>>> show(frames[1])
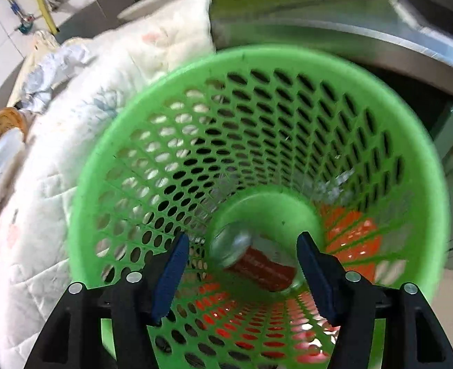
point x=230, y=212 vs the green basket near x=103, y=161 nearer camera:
green basket near x=103, y=161
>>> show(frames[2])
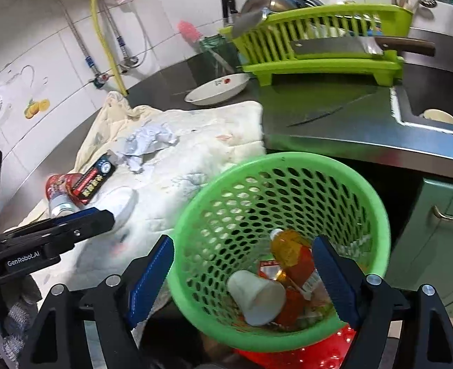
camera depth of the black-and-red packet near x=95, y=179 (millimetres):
383
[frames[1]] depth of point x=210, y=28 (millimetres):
175
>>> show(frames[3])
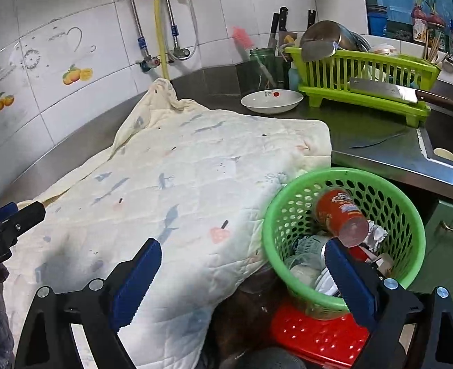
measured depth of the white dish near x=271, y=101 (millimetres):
627
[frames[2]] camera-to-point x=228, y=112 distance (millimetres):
388
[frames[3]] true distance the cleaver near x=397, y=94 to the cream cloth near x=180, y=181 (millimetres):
541
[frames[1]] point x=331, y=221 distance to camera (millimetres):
277
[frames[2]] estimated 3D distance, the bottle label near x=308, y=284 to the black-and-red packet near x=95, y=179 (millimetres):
429
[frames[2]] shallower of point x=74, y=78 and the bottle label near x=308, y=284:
bottle label near x=308, y=284
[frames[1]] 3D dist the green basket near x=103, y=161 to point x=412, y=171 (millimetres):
240
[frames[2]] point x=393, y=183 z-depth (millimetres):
257
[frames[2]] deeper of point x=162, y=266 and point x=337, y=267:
point x=162, y=266
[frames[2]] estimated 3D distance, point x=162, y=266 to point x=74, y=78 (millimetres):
760
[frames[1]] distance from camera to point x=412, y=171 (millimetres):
96
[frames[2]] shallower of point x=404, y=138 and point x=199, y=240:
point x=404, y=138
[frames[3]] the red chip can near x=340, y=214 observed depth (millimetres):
305
